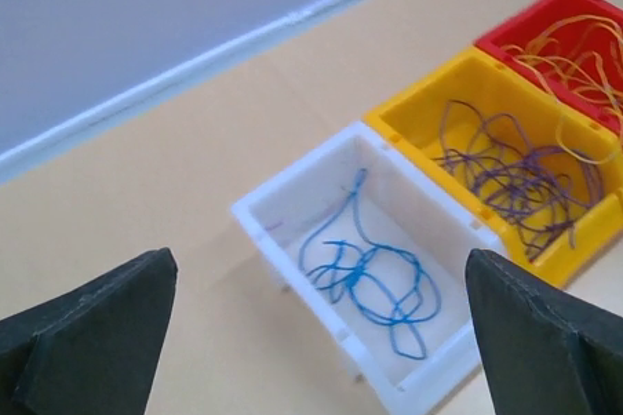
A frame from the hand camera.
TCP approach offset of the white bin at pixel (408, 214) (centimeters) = 16.8
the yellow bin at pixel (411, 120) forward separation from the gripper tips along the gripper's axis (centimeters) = 23.8
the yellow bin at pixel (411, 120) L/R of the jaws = right
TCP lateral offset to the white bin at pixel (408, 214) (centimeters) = 5.8 to the right
